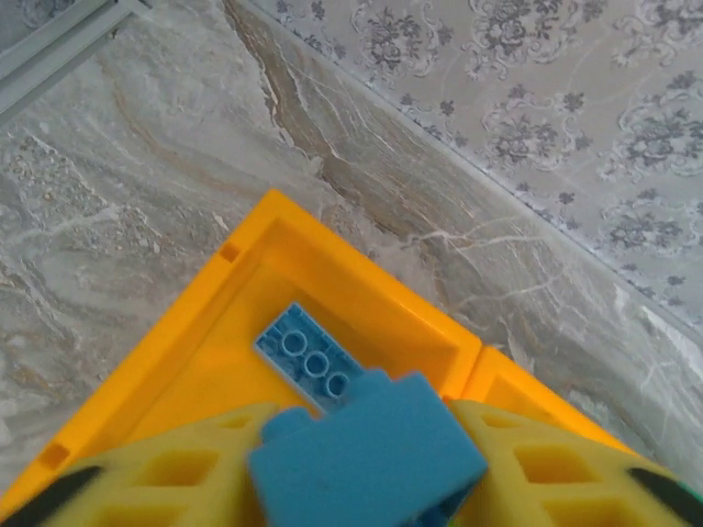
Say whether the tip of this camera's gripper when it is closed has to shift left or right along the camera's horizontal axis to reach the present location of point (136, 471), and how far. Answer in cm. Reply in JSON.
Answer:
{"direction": "left", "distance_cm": 3.4}

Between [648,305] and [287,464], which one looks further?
[648,305]

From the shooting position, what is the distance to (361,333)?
0.247 metres

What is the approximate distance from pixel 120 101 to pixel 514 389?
10.74 inches

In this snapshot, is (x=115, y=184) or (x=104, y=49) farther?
(x=104, y=49)

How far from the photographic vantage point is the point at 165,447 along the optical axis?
7.0cm

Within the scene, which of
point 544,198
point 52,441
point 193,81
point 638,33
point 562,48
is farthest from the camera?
point 544,198

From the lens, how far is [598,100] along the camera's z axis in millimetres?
260

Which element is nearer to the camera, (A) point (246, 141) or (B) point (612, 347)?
(A) point (246, 141)

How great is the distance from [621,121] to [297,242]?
0.217 m

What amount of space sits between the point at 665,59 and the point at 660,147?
58mm

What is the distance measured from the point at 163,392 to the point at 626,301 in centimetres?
34.1

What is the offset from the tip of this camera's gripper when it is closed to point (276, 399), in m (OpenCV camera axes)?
(-0.045, 0.039, 0.142)

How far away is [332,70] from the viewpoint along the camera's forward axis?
319 mm

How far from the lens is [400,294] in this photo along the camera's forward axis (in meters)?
0.193

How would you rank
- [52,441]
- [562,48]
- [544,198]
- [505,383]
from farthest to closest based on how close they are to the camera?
[544,198] → [562,48] → [505,383] → [52,441]

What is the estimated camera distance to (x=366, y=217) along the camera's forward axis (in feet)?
0.945

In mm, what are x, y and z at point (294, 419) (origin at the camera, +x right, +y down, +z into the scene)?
(-11, 26, 73)

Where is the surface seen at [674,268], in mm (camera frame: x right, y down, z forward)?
(250, 3, 335)

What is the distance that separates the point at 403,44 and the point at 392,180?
0.093 m

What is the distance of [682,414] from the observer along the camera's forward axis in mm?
327

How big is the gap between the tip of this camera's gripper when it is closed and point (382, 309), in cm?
11.1

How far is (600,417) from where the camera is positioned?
30.2 centimetres

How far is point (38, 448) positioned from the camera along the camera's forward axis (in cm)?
19.8

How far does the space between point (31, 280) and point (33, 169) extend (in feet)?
0.204

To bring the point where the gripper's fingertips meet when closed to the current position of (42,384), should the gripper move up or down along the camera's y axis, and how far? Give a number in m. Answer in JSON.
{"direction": "down", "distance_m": 0.023}

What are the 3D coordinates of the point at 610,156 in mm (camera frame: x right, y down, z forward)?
(169, -72, 286)
